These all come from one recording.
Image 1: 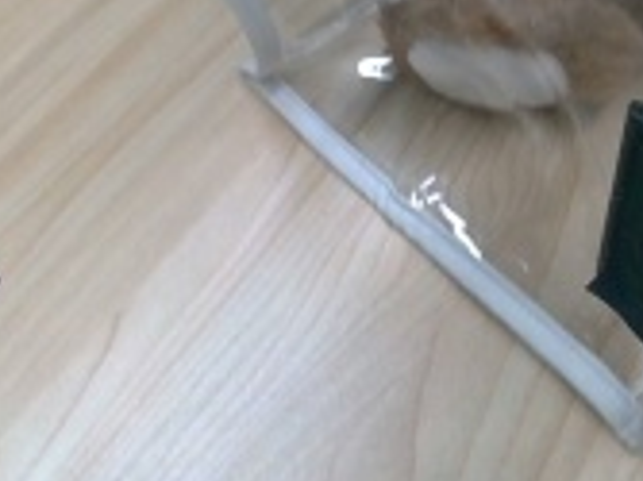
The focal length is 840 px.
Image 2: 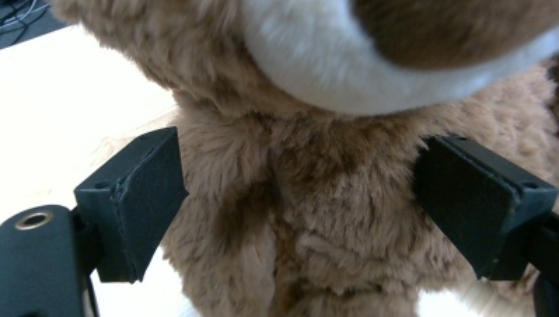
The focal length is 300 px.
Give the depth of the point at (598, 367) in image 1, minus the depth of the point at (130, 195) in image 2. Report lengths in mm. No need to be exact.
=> 178 mm
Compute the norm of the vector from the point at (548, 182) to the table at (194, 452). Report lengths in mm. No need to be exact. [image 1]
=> 147 mm
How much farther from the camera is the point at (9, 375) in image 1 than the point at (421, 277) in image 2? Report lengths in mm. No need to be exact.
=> 194 mm
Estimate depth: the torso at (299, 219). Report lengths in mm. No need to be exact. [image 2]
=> 98 mm
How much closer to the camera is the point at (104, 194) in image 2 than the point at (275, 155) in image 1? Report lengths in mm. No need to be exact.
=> 252 mm
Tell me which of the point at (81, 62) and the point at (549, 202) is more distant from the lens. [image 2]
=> the point at (81, 62)
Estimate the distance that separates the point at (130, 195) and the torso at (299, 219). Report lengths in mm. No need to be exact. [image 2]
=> 51 mm
